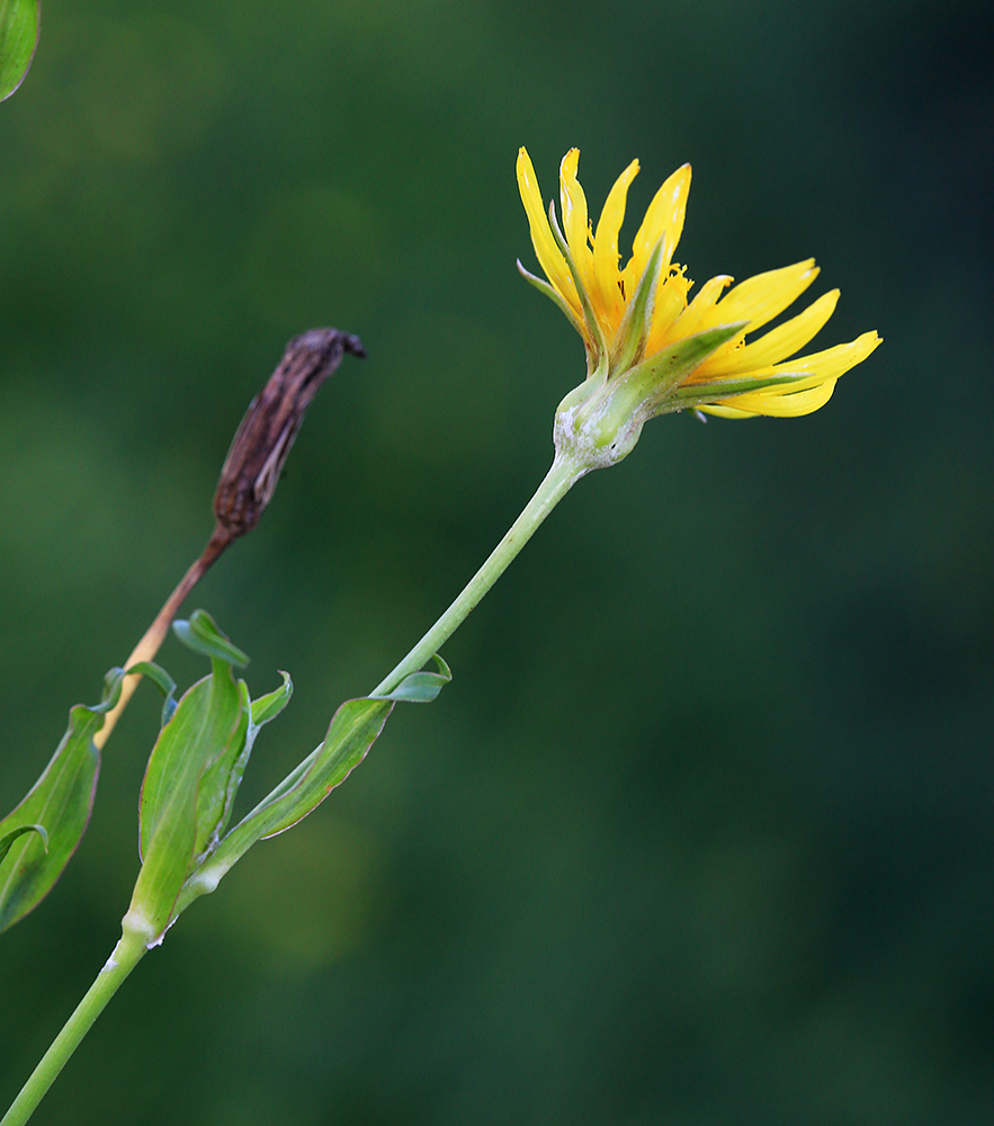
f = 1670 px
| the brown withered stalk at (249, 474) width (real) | 0.006 m |
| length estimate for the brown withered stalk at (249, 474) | 0.055 m |
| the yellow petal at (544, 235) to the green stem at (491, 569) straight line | 0.045 m |
